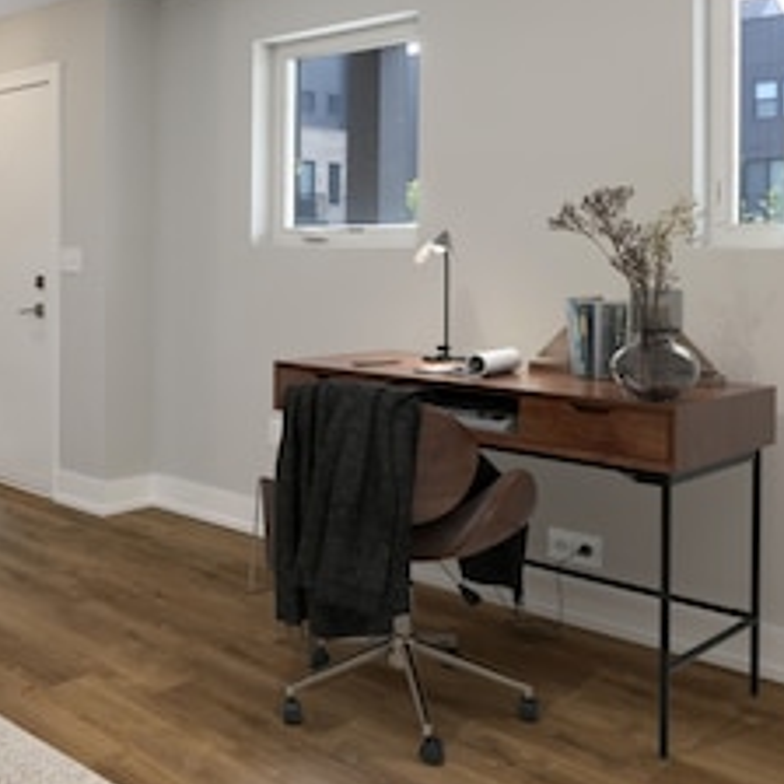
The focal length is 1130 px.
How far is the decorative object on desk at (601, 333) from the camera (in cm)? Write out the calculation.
Edges: (597, 296), (597, 380)
Real size ≈ 25.2 cm
Size in the image = 380 - 296 = 84 px
Distance from the camera = focal length × real size / size in the image = 1130 × 25.2 / 84 = 339.0 cm
